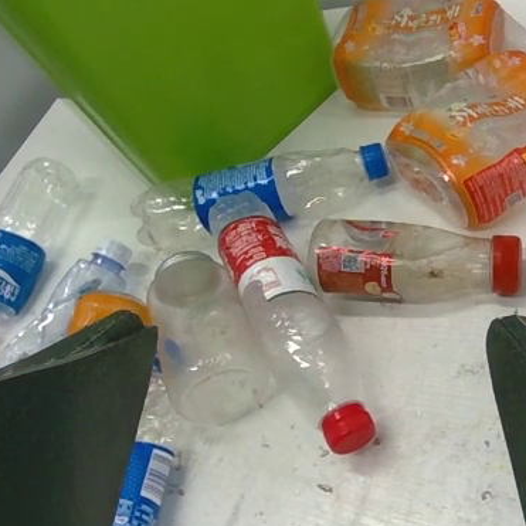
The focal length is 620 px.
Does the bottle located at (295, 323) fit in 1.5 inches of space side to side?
No.
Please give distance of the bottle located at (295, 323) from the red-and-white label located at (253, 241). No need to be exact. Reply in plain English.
Straight-line distance, the bottle located at (295, 323) to the red-and-white label located at (253, 241): 8 centimeters.
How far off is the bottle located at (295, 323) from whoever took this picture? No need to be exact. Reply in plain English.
The camera is separated from the bottle located at (295, 323) by 41 centimeters.
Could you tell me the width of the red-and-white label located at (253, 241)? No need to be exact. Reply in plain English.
The span of the red-and-white label located at (253, 241) from edge to edge is 5 centimeters.
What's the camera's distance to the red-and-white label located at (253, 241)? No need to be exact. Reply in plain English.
Seen from the camera, the red-and-white label located at (253, 241) lies at a depth of 45 centimeters.
